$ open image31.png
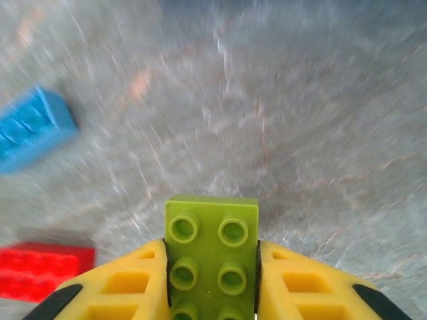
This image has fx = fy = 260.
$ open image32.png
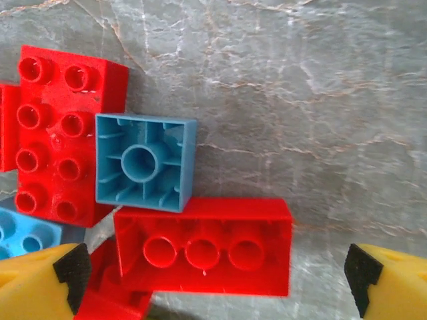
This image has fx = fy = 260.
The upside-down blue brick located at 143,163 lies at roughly 0.097 m from the camera.
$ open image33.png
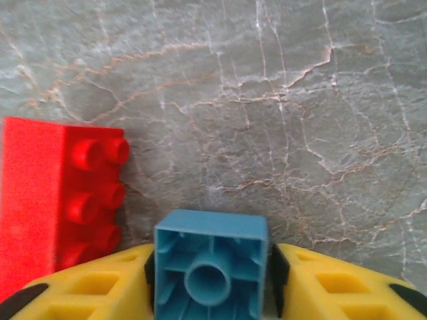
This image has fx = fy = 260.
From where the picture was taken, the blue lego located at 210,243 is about 0.074 m away.
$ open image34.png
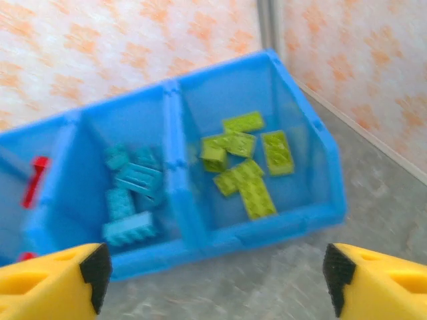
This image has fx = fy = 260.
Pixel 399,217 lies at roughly 0.287 m from the camera.
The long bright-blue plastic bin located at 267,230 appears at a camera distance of 0.263 m.
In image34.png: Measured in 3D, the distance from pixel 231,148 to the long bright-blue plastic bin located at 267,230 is 0.160 m.
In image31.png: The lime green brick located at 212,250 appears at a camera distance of 0.084 m.
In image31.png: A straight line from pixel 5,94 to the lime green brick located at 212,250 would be 0.220 m long.
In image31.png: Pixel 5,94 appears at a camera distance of 0.205 m.
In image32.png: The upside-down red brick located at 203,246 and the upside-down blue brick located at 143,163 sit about 0.038 m from each other.
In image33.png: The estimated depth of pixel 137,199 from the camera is 0.100 m.
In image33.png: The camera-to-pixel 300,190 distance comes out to 0.090 m.
